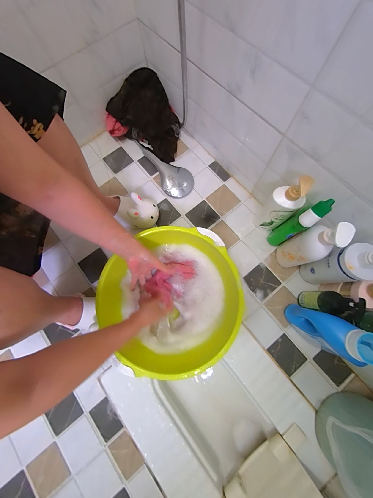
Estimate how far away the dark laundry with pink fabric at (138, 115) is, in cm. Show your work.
Endpoints: (115, 93), (174, 160)
Actual size: about 34.4 cm
Apparent size = sqrt((174 - 115)^2 + (160 - 93)^2) = 89 px
Focal length: about 180 px
Depth = focal length * actual size / apparent size = 180 * 34.4 / 89 = 69.6 cm
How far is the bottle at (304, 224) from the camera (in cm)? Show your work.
Endpoints: (268, 243), (333, 200)
Actual size: about 21.7 cm
Apparent size = sqrt((333 - 268)^2 + (243 - 200)^2) = 78 px
Depth = focal length * actual size / apparent size = 180 * 21.7 / 78 = 50.1 cm
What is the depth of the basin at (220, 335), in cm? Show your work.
Endpoints: (169, 225), (169, 380)
Actual size: about 44.3 cm
Apparent size = 380 - 225 = 155 px
Depth = focal length * actual size / apparent size = 180 * 44.3 / 155 = 51.4 cm
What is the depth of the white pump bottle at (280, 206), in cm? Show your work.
Endpoints: (255, 224), (313, 178)
Actual size: about 21.0 cm
Apparent size = sqrt((313 - 255)^2 + (224 - 178)^2) = 74 px
Depth = focal length * actual size / apparent size = 180 * 21.0 / 74 = 51.1 cm
